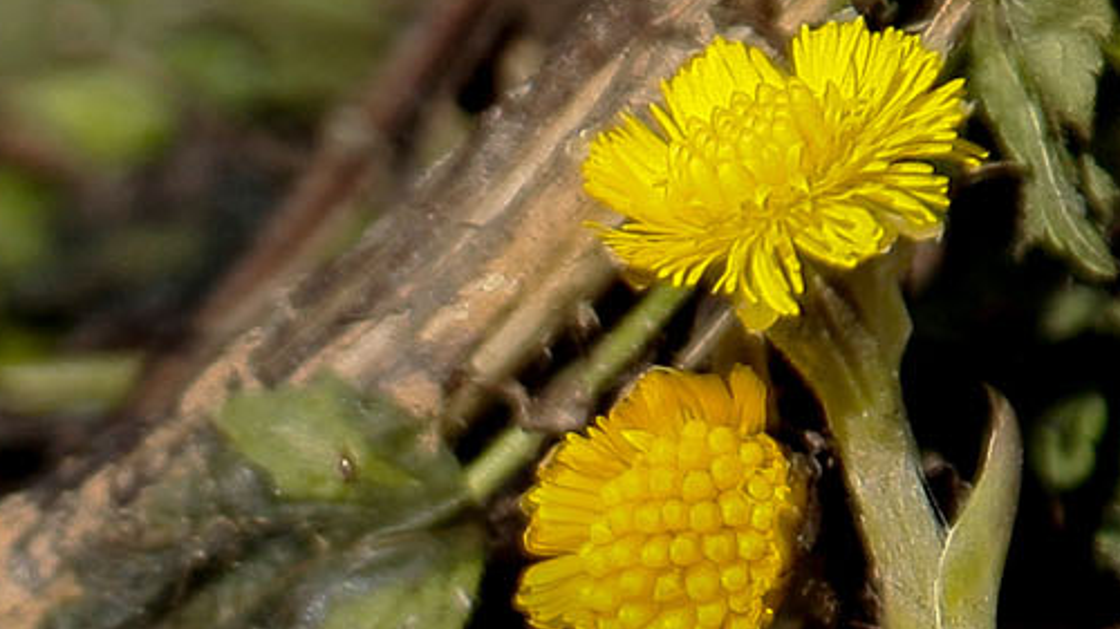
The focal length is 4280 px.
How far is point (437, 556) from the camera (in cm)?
25.5
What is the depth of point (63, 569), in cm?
26.4
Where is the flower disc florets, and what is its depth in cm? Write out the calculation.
Pixel: (782, 162)
Edges: (603, 229), (966, 101)
Span in pixels = √((966 − 603)² + (229 − 101)²) = 385 px
Actual span ≈ 2.0 cm
Distance from the camera = focal length × actual span ÷ span in pixels = 4280 × 2.0 ÷ 385 = 22.2 cm
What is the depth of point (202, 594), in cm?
26.0
